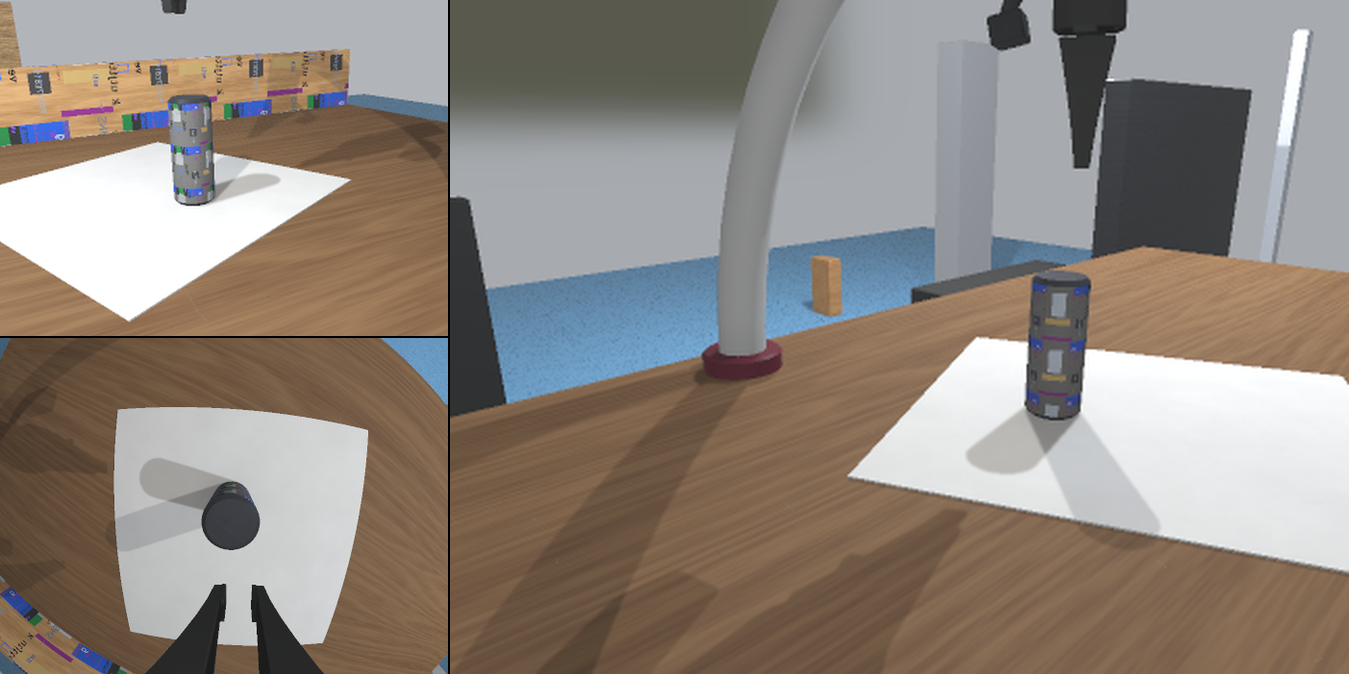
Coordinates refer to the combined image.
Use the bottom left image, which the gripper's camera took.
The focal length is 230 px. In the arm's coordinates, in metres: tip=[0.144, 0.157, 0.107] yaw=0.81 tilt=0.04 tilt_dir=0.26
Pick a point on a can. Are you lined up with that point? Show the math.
Can: at (231, 517)
Where the gripper would land: (236, 535)
Offset right in the picture: about -0.005 m
Offset up in the picture: about 0.017 m
Picture right, in the arm's axes = (cos(yaw), sin(yaw)) = (cos(0.81), sin(0.81)) = (0.689, 0.724)
Picture up, in the arm's axes = (-sin(yaw), cos(yaw)) = (-0.724, 0.689)
Move = offset right * picture right + offset up * picture up = -0.005 * (0.689, 0.724) + 0.017 * (-0.724, 0.689) = (-0.016, 0.008) m
Goal = tip + move = (0.144, 0.157) + (-0.016, 0.008) = (0.128, 0.165) m
Distance to move = sqrt((-0.016)^2 + 0.008^2) = 0.018 m
Lined up (within 0.02 m)? 0.018 < 0.02, so yes
